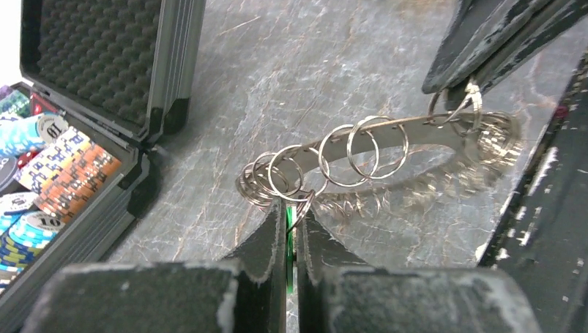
I need to know which of the spot at <121, 14> and the spot at <437, 197> is farther from the camera. the spot at <121, 14>
From where this photo was taken, how far away is the spot at <431, 53> (mm)? 317 millimetres
what depth is the spot at <539, 208> at
Answer in mm. 213 millimetres
Please report how much more distance separates the camera from the spot at <147, 47> than from the spot at <494, 231>. Answer in mm. 102 millimetres
